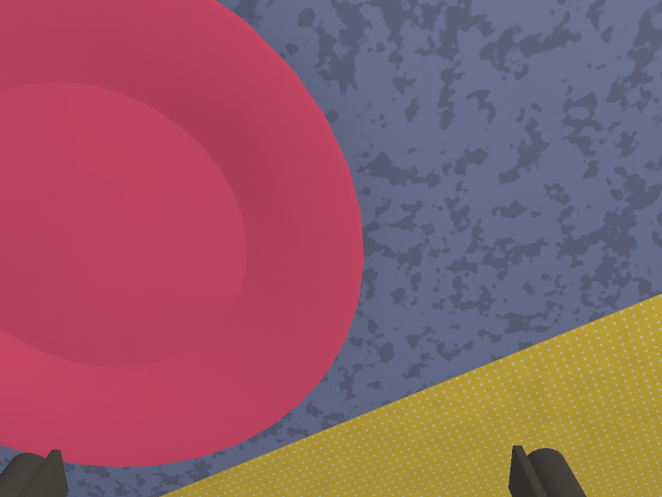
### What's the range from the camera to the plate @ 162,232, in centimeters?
25.4cm

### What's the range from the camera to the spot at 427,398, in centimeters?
127.2cm

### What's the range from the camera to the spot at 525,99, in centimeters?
23.2cm

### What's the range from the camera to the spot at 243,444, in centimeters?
31.8cm

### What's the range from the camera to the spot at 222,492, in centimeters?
141.0cm

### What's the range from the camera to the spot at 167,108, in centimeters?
22.8cm

